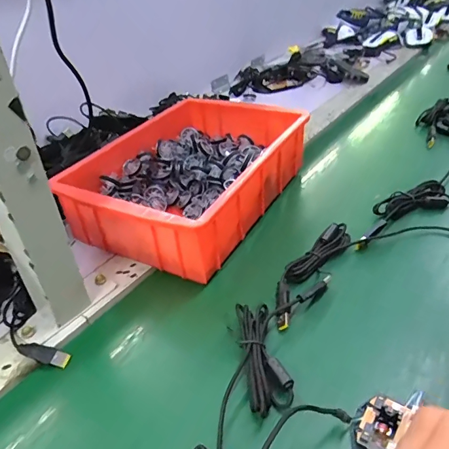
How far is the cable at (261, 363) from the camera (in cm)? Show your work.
Edges: (245, 304), (264, 418)
Physical size ≈ 9.6 cm
Apparent size = √((264 - 245)² + (418 - 304)²) = 116 px
Focal length ≈ 420 px
Distance = focal length × physical size / apparent size = 420 × 9.6 / 116 = 34.8 cm
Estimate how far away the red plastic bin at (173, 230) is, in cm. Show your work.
Edges: (88, 244), (307, 112)
Physical size ≈ 32.4 cm
Apparent size = √((307 - 88)² + (244 - 112)²) = 256 px
Distance = focal length × physical size / apparent size = 420 × 32.4 / 256 = 53.2 cm
